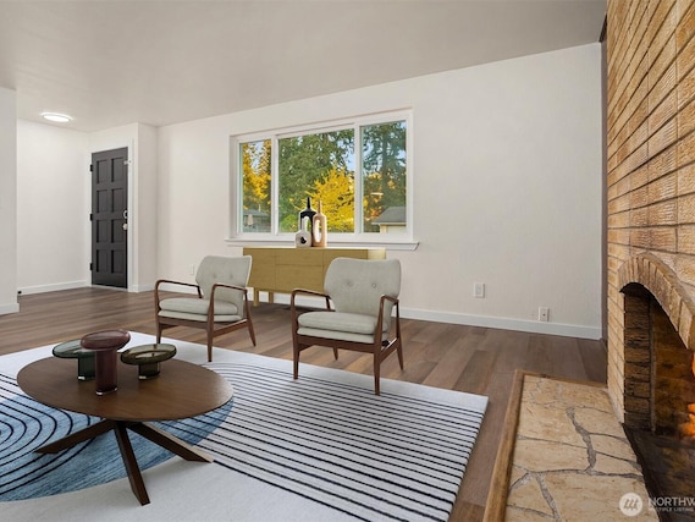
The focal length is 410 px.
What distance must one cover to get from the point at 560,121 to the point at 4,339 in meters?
5.28

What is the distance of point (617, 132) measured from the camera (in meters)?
1.99

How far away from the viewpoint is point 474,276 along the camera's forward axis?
414 cm

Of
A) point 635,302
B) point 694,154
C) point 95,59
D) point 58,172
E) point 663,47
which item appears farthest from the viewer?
point 58,172

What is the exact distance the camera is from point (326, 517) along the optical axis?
4.30 feet

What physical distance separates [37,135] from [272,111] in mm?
3859

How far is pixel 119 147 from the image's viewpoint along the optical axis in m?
6.38

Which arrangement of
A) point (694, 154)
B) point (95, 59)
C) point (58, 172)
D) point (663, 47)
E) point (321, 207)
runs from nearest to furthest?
point (694, 154) → point (663, 47) → point (95, 59) → point (321, 207) → point (58, 172)

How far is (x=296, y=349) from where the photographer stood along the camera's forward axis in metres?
2.54

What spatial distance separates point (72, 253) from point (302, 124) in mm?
4630

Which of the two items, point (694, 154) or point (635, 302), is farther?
point (635, 302)

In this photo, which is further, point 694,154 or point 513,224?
point 513,224

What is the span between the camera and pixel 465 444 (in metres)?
1.79

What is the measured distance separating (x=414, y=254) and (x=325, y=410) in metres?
2.61

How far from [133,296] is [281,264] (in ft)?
8.84

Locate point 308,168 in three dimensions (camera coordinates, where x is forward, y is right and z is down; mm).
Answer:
(5227, -504, -1191)

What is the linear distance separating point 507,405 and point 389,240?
2.62 m

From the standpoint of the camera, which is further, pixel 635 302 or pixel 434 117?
pixel 434 117

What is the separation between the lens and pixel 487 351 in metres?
3.25

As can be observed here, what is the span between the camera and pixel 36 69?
4122 mm

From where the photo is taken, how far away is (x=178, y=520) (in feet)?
4.21

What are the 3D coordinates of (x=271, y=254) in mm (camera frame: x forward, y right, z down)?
(4701, -878, -70)

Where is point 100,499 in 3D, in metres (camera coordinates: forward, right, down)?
(1.38, -0.84, 0.81)
